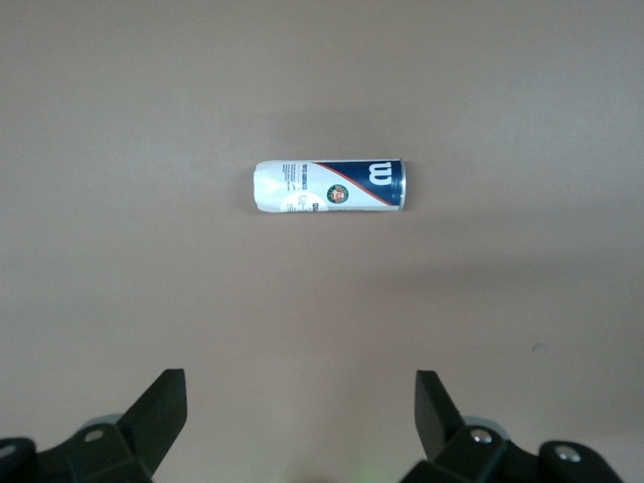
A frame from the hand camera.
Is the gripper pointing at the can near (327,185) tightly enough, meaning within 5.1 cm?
Nope
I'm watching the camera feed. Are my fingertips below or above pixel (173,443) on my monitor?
Above
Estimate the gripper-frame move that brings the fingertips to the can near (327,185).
Right: 1.3 cm; up: 11.2 cm; forward: 38.3 cm
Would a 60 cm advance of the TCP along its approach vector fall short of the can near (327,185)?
Nope
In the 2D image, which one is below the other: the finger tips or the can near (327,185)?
The finger tips
